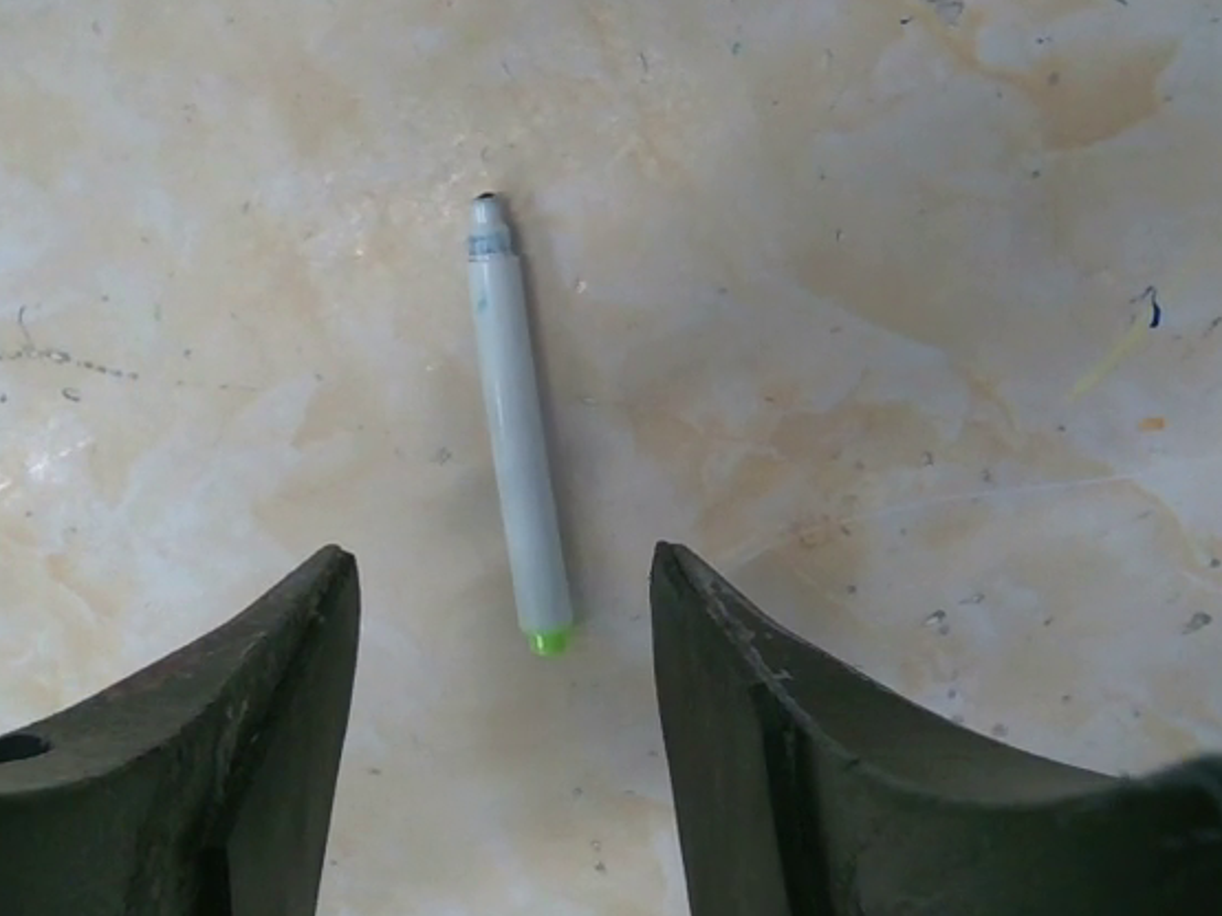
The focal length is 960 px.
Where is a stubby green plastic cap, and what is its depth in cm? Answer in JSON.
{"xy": [547, 641], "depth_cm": 17.6}
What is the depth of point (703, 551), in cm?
17.3
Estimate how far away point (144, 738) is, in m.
0.075
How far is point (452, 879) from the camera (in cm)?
20.2
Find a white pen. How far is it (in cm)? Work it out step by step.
Position in the image: (500, 318)
Edge pixels: (482, 194), (550, 654)
Apparent size = √((550 − 482)² + (654 − 194)²) = 465 px
Actual size ≈ 8.3 cm
Distance from the camera = focal length × actual size ÷ apparent size = 960 × 8.3 ÷ 465 = 17.1 cm
